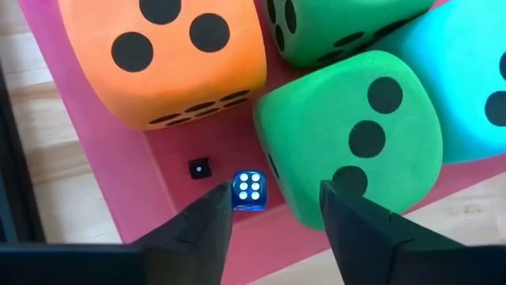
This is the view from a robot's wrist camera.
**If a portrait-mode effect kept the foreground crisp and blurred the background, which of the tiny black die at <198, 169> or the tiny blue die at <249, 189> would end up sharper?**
The tiny blue die

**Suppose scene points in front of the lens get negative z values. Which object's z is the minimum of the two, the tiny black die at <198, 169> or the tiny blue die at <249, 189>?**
The tiny black die

